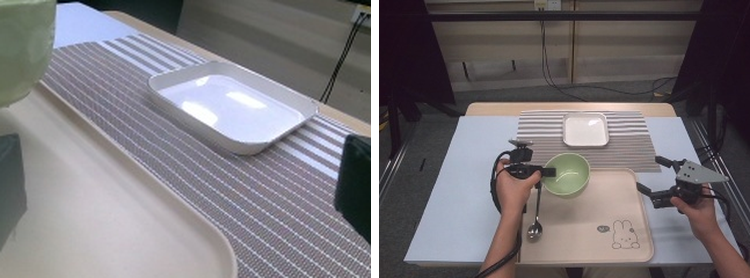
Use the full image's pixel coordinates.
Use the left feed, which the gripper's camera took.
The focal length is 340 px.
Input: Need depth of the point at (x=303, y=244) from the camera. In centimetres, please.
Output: 24.3 centimetres, roughly.
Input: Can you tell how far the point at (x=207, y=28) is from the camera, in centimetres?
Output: I'd say 176.8 centimetres.
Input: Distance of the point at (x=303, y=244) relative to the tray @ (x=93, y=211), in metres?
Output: Estimated: 0.144 metres.
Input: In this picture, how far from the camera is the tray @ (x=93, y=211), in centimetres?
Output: Roughly 22.5 centimetres.
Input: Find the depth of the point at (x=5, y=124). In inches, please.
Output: Close to 11.1 inches.
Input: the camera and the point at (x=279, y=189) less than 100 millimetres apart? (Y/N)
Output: N
